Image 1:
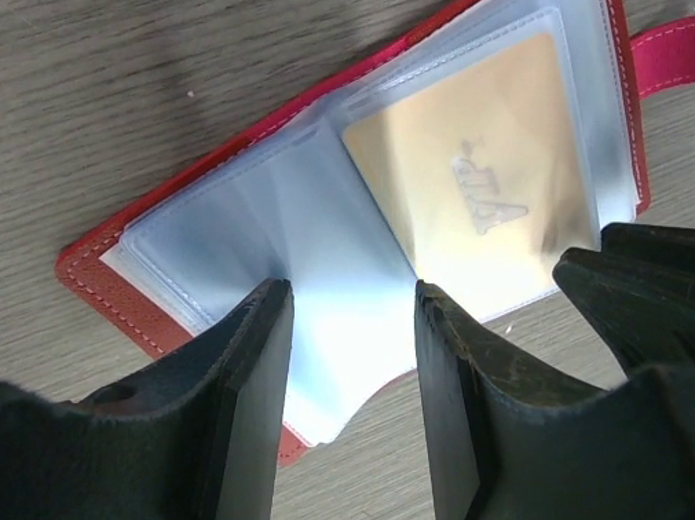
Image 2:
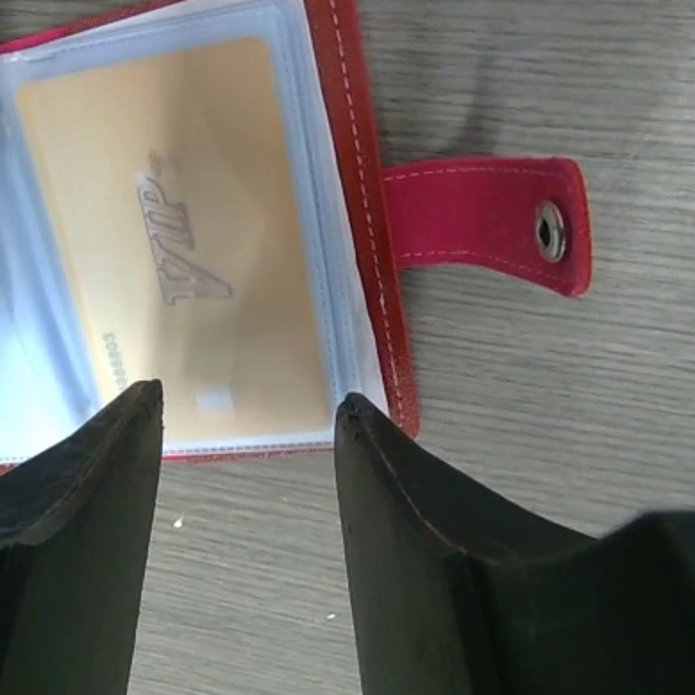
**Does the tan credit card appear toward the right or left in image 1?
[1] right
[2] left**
[1]

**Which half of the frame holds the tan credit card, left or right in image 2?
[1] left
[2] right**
[1]

